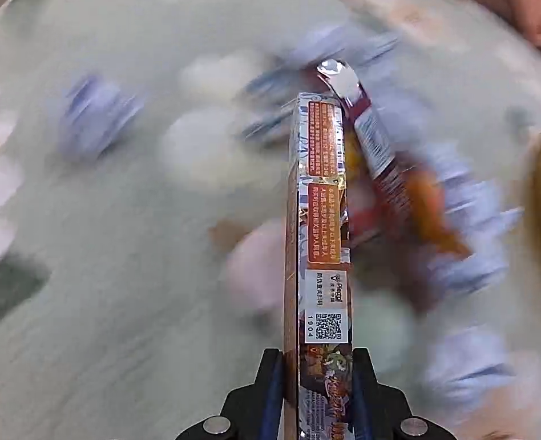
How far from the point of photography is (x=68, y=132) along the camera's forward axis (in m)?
0.226

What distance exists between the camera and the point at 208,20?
0.323m

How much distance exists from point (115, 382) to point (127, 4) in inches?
14.36

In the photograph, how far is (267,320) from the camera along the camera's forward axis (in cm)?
20.2

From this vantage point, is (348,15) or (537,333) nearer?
(537,333)

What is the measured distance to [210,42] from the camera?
30.6 centimetres

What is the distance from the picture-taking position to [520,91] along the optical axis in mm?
499

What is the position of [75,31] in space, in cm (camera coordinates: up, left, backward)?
(19.4, 20.0, -27.8)

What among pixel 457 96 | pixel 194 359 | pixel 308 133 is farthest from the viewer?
pixel 457 96

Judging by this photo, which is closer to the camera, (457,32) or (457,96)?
(457,96)

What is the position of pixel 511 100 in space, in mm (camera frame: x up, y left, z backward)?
(213, -382, -457)

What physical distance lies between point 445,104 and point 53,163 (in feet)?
1.321

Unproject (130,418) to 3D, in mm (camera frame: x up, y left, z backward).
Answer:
(-102, 79, -158)

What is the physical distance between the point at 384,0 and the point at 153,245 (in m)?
0.533

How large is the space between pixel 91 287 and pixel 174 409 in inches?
3.30

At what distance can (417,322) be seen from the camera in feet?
0.743

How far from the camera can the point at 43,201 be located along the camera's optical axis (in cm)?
20.0

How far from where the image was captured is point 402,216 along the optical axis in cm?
23.6

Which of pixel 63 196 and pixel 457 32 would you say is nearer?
pixel 63 196

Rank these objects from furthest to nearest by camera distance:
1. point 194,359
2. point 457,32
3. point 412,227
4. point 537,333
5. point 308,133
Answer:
point 457,32 > point 537,333 > point 412,227 > point 194,359 > point 308,133

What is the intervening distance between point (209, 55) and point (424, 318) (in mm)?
287

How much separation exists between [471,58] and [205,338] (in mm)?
583

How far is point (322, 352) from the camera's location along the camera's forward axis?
0.102 m
